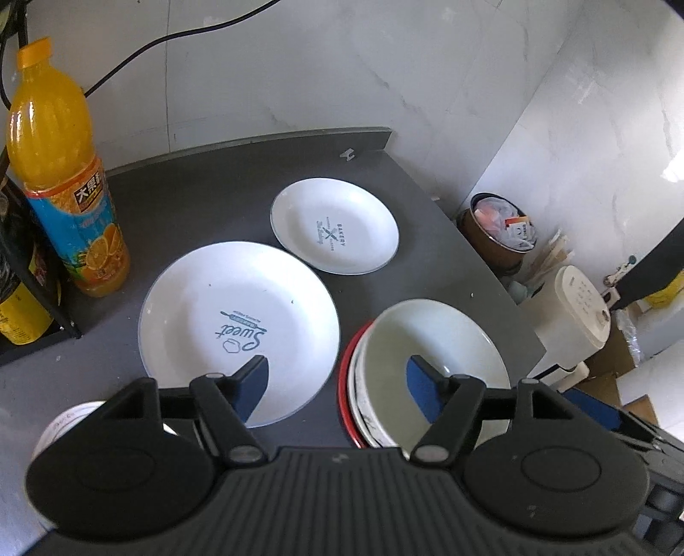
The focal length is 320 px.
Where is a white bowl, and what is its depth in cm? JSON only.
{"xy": [431, 329], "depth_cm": 29.2}
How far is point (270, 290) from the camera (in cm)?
35.8
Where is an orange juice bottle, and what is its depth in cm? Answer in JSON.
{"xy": [81, 207], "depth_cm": 20.1}
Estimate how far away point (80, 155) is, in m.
0.18
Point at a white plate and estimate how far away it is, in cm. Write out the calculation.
Location: (331, 223)
Edges: (275, 199), (395, 253)
Span in the image = √((395 - 275)² + (253 - 199)²) = 132 px
Actual span ≈ 17.4 cm
Distance from the camera = focal length · actual span / span in the image = 320 · 17.4 / 132 = 42.2 cm
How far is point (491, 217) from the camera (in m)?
0.81
